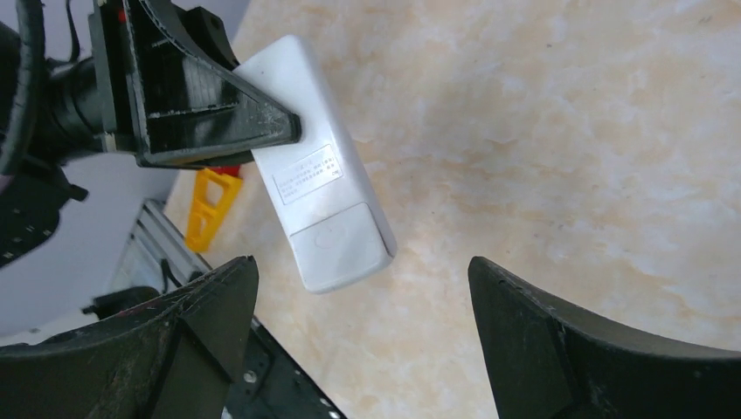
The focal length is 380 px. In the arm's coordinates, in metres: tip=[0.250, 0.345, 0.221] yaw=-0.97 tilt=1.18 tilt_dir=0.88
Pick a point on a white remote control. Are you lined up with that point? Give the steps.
White remote control: at (312, 170)
Spot straight below the gripper: (497, 282)
Error right in the image: about -0.043 m
Error up in the image: about 0.051 m
Image right, in the arm's axes = (cos(yaw), sin(yaw)) = (cos(-0.97), sin(-0.97)) = (0.565, -0.825)
Image up, in the arm's axes = (-sin(yaw), cos(yaw)) = (0.825, 0.565)
Move = error right * image right + error up * image up = -0.043 * (0.565, -0.825) + 0.051 * (0.825, 0.565) = (0.018, 0.064) m
New position = tip + move = (0.250, 0.345) + (0.018, 0.064) = (0.268, 0.409) m
Length of the move = sqrt(0.018^2 + 0.064^2) = 0.066 m
Lined up (within 0.02 m)? 0.066 >= 0.02, so no
